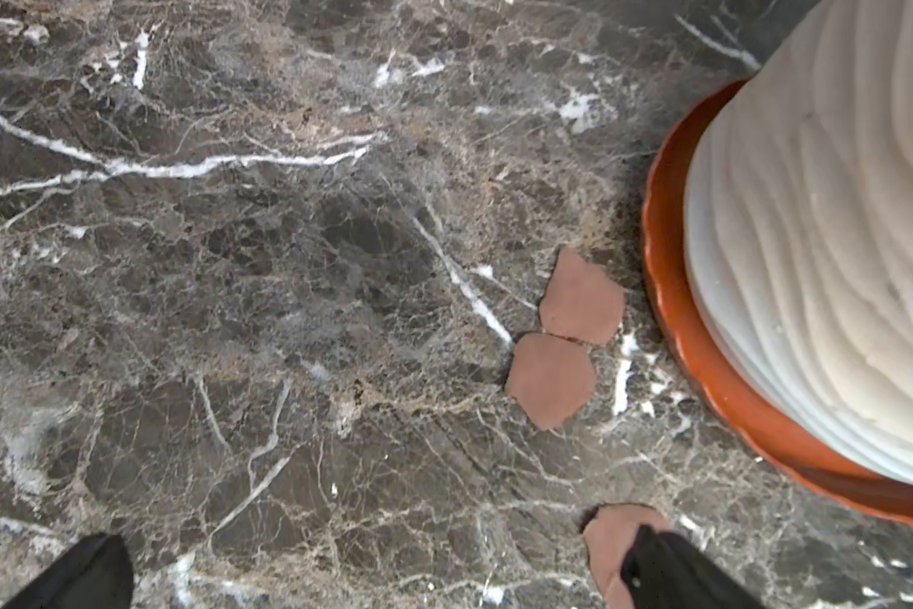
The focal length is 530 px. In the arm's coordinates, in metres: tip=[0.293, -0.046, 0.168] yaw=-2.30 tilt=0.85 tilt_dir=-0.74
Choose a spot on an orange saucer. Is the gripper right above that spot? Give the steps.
Orange saucer: pixel (784, 443)
Spot straight below the gripper: (374, 510)
Gap right in the picture ≈ 0.179 m
Gap up in the picture ≈ 0.026 m
Picture right, in the arm's axes = (cos(yaw), sin(yaw)) = (cos(-2.30), sin(-2.30)) = (-0.666, -0.746)
Picture up, in the arm's axes = (-sin(yaw), cos(yaw)) = (0.746, -0.666)
Move = gap right · picture right + gap up · picture up = 0.179 · (-0.666, -0.746) + 0.026 · (0.746, -0.666) = (-0.100, -0.151) m
Target = tip + move = (0.293, -0.046) + (-0.100, -0.151) = (0.193, -0.197) m
Length of the move = √((-0.100)² + (-0.151)²) = 0.181 m
Lined up (within 0.02 m)? 0.181 ≥ 0.02, so no
